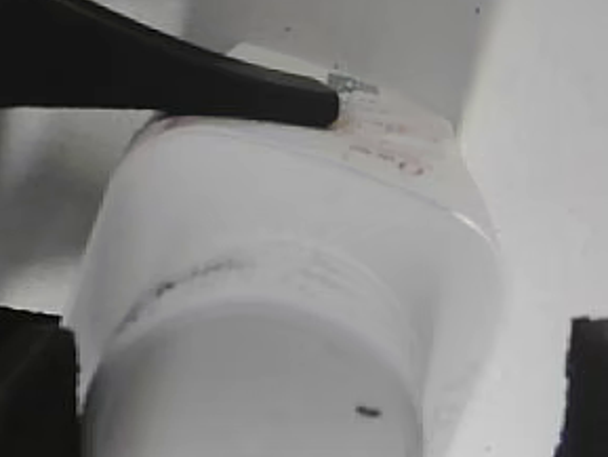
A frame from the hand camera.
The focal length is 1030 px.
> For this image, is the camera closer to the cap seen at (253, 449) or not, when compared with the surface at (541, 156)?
yes
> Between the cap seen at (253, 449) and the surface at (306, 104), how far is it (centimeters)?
6.5 centimeters
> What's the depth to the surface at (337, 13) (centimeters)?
22.0 centimeters
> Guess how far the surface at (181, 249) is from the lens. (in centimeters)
13.3 centimeters
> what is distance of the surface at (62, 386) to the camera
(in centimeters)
11.2 centimeters
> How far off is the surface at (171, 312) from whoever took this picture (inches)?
4.8 inches
